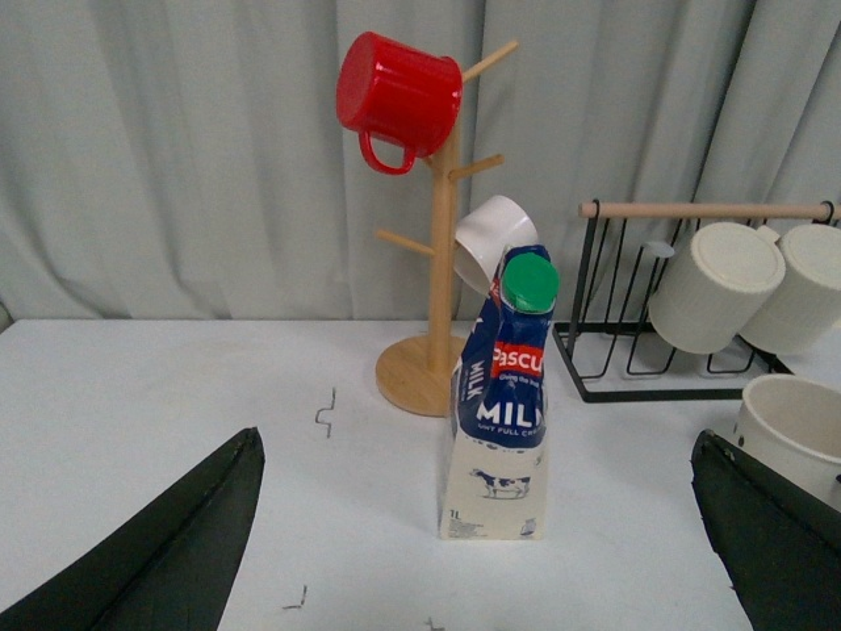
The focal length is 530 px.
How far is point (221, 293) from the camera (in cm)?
61.4
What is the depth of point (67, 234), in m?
0.558
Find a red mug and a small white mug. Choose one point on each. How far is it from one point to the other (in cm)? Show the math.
Red mug: pixel (398, 92), depth ≈ 35.6 cm
Small white mug: pixel (719, 279), depth ≈ 41.6 cm
Offset in the image plane ≈ 28.2 cm
Depth offset = 41.6 − 35.6 = 6.0 cm
Total distance = √(offset in the image plane² + depth offset²) = √(28.2² + 6.0²) = 28.8 cm
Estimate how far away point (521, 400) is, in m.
0.306
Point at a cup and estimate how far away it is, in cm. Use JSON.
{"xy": [766, 427], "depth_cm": 35.7}
